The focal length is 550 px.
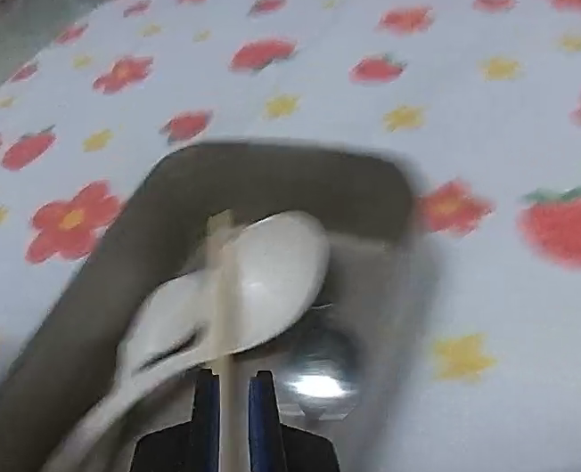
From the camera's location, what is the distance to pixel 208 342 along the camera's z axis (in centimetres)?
21.9

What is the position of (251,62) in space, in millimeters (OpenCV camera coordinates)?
(-28, -134, 409)

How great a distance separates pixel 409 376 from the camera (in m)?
0.208

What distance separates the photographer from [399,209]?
225 millimetres

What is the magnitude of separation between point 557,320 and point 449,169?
0.344 feet

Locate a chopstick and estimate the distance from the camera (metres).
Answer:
(225, 305), 0.227 metres

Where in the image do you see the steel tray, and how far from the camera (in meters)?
(92, 296), 0.214 meters

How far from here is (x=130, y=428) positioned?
208 mm

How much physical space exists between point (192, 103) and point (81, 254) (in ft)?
0.478

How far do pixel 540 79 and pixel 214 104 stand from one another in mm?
224

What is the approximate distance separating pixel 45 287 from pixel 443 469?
0.228 metres

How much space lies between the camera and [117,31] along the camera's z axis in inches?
21.01

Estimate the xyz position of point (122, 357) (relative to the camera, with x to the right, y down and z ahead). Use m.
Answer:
(-0.075, 0.055, 0.235)

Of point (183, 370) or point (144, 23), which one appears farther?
point (144, 23)

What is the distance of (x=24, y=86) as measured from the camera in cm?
50.0

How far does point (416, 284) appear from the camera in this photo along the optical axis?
0.777 ft

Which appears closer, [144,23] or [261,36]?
[261,36]

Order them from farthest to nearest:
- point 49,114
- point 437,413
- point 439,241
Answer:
point 49,114 → point 439,241 → point 437,413

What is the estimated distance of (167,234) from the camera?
254 millimetres
